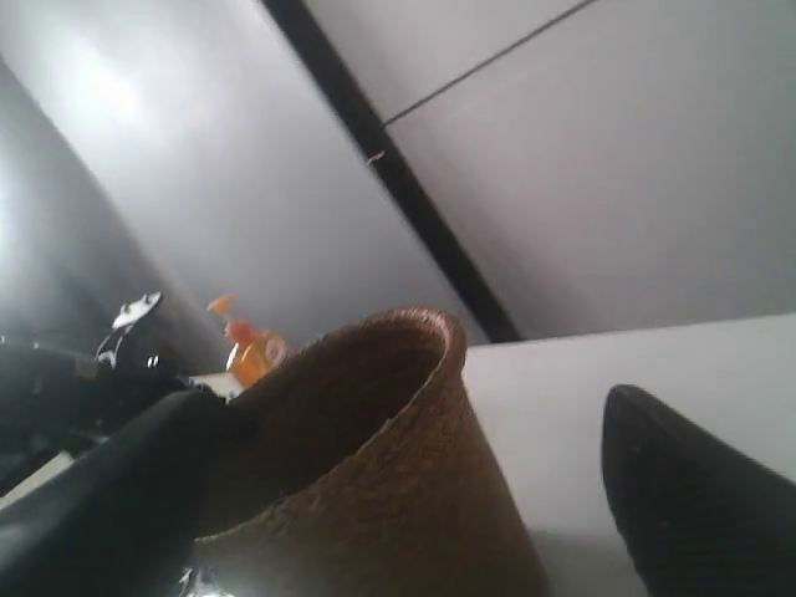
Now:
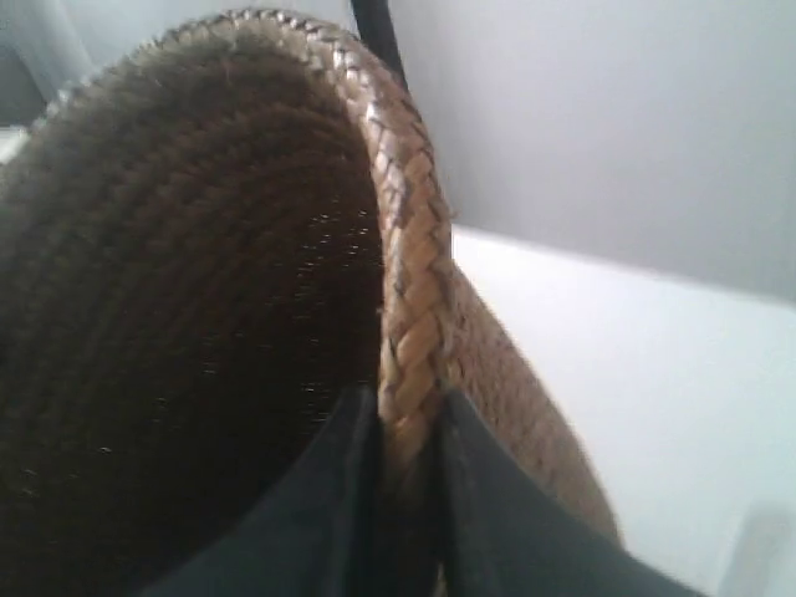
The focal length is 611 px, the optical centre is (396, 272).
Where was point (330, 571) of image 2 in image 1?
on the gripper
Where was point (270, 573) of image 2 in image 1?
on the gripper
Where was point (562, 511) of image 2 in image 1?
on the gripper
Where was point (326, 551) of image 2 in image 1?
on the gripper
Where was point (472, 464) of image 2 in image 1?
on the gripper
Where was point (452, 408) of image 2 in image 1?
on the gripper
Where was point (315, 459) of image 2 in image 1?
on the gripper
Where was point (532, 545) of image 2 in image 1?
on the gripper
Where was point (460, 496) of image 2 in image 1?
on the gripper
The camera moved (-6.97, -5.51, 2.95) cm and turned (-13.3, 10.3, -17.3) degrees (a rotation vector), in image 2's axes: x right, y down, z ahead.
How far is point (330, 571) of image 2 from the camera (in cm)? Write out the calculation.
Match in image 1: it moves with the camera, so can't triangulate
Depth: about 6.3 cm
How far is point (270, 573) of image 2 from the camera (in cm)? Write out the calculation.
Match in image 1: it moves with the camera, so can't triangulate
Depth: about 6.2 cm
